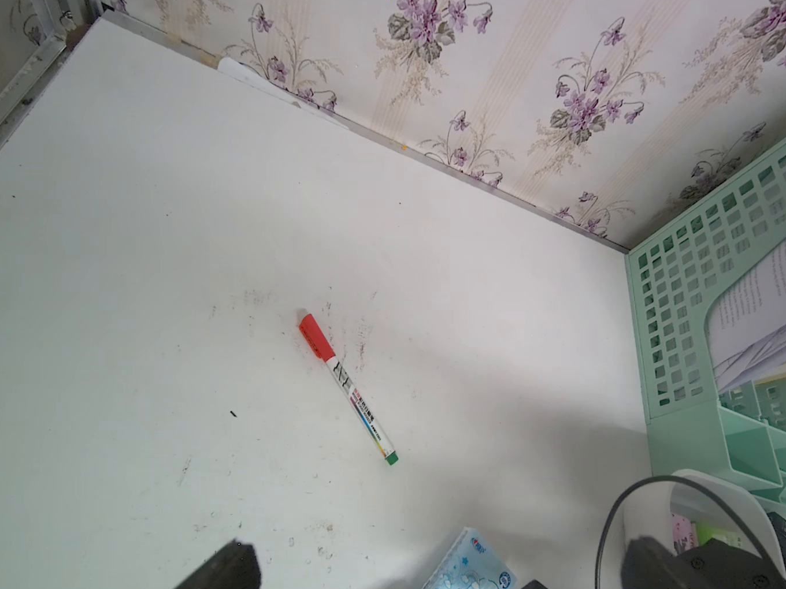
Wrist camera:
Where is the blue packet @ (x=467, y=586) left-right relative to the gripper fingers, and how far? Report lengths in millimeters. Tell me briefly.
From here, 19 mm right.
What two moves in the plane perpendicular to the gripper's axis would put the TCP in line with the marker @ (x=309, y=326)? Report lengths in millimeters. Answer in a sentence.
The gripper should go 117 mm left and 58 mm down.
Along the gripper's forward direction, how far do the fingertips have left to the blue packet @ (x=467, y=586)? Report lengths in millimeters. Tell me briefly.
122 mm in the pointing direction.
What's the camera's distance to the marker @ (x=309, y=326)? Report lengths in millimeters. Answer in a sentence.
It's about 341 mm away.
